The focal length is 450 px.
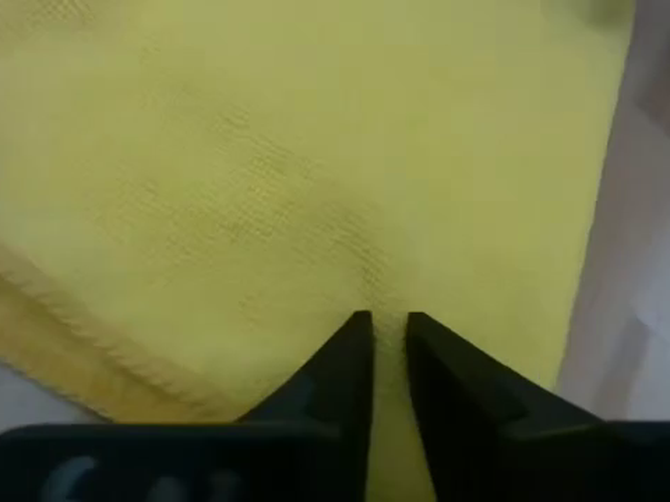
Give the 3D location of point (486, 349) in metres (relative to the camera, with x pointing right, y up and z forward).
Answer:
(0.037, -0.024, 0.111)

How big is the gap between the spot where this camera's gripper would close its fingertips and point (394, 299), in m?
0.009

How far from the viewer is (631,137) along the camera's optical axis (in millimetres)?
159

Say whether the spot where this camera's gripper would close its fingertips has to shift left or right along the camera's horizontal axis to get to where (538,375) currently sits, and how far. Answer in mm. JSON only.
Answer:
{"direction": "right", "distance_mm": 38}

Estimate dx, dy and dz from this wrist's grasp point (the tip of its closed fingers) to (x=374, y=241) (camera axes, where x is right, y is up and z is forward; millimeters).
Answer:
(-2, 23, 4)

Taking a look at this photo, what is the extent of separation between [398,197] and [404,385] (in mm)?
49

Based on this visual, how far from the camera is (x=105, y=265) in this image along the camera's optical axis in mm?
96

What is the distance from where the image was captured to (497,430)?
0.184 ft

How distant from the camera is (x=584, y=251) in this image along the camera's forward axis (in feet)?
0.430

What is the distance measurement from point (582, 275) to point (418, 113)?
6.7cm

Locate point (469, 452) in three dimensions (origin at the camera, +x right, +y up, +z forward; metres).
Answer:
(0.020, -0.030, 0.065)

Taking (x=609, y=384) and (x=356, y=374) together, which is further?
(x=609, y=384)

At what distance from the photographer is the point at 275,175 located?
0.114 meters

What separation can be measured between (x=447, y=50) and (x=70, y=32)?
0.357 ft

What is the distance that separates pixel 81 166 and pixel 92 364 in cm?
4.5

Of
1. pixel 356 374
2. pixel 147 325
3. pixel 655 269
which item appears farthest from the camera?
pixel 655 269

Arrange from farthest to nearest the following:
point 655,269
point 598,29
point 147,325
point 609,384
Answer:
1. point 598,29
2. point 655,269
3. point 609,384
4. point 147,325

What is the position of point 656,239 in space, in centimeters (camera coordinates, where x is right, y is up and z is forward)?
(10.3, 0.4, 14.1)

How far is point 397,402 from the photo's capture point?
10.0cm

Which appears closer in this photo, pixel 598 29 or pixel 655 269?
pixel 655 269

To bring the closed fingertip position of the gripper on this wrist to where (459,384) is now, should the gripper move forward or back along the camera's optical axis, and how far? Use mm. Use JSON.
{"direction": "back", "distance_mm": 41}

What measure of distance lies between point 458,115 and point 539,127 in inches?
1.16

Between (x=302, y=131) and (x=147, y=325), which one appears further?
(x=302, y=131)

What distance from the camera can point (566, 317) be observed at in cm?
12.0

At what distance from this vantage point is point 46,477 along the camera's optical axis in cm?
3.6

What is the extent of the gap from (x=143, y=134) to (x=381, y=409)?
0.086 metres

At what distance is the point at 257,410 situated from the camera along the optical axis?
6.2 cm
